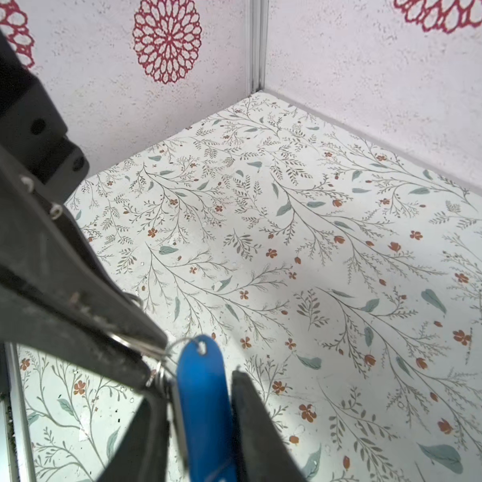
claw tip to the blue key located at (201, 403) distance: 0.015 meters
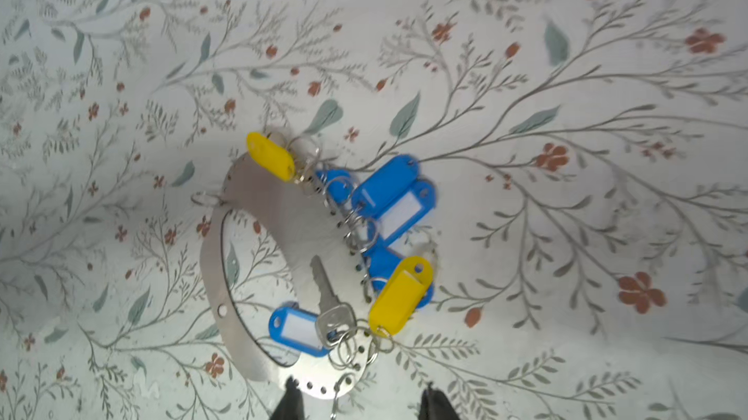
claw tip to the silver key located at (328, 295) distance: 0.132 meters
